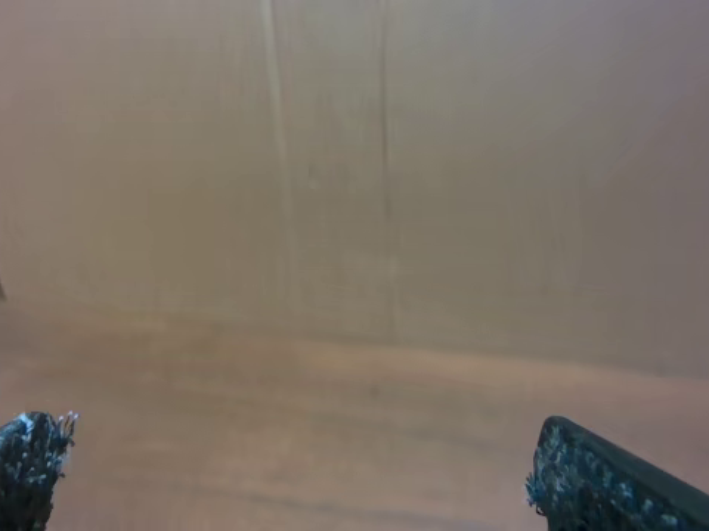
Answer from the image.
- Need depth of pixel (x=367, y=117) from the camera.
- about 22.4 inches
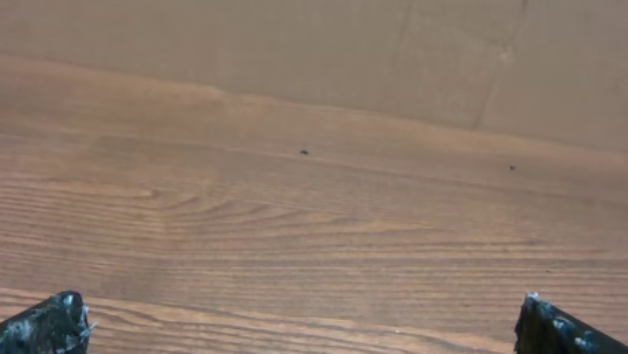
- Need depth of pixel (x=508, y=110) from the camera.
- about 25.4 inches
